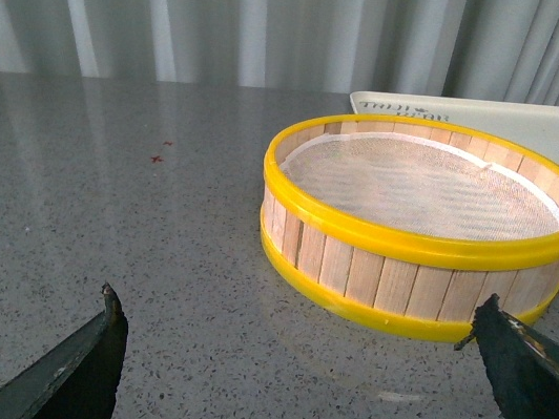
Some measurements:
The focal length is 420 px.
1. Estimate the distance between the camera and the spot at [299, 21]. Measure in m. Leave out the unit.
0.703
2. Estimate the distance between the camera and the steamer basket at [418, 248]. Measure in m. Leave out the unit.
0.216
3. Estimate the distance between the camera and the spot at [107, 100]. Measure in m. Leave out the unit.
0.643
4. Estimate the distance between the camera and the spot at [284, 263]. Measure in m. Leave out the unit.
0.276
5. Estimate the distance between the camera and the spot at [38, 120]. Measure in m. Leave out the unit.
0.538
